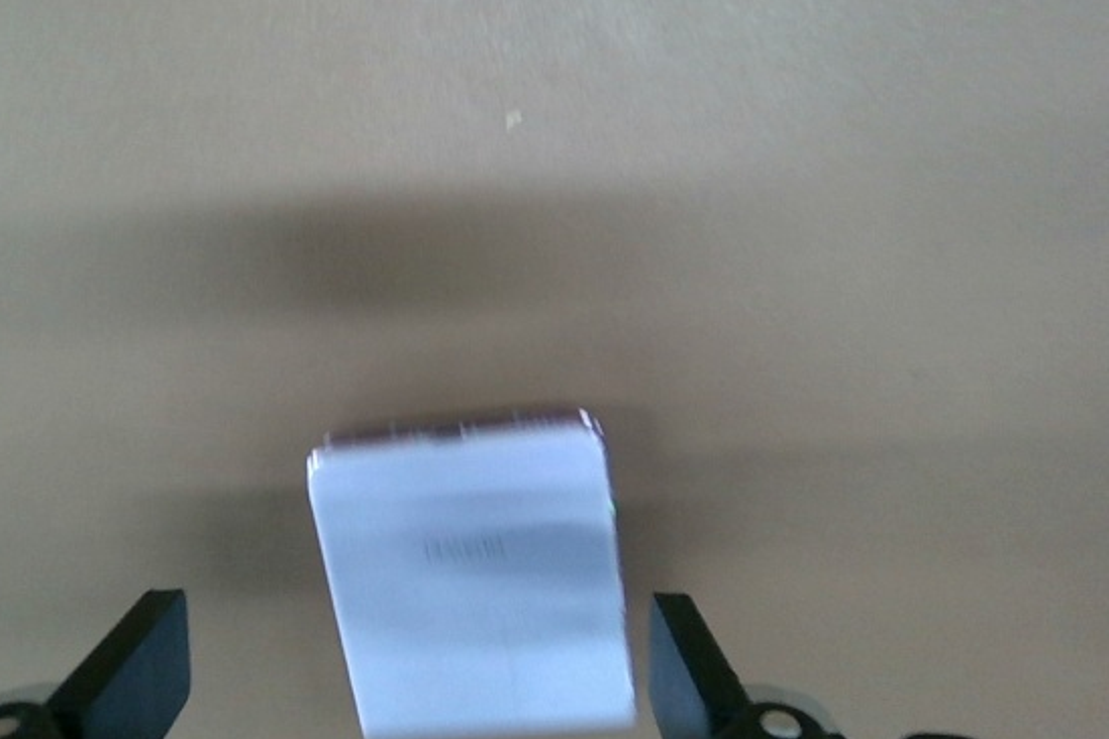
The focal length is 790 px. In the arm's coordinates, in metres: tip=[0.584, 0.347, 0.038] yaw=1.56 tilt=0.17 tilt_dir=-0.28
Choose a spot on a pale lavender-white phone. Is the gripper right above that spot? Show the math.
Pale lavender-white phone: at (467, 580)
Spot straight below the gripper: (432, 536)
Error right in the picture ≈ 0.008 m
Error up in the picture ≈ -0.012 m
Picture right, in the arm's axes = (cos(yaw), sin(yaw)) = (cos(1.56), sin(1.56)) = (0.011, 1.000)
Picture up, in the arm's axes = (-sin(yaw), cos(yaw)) = (-1.000, 0.011)
Move = error right · picture right + error up · picture up = 0.008 · (0.011, 1.000) + (-0.012) · (-1.000, 0.011) = (0.012, 0.008) m
Goal = tip + move = (0.584, 0.347) + (0.012, 0.008) = (0.596, 0.355) m
Distance to move = √(0.012² + 0.008²) = 0.014 m
Lined up (within 0.02 m)? 0.014 < 0.02, so yes
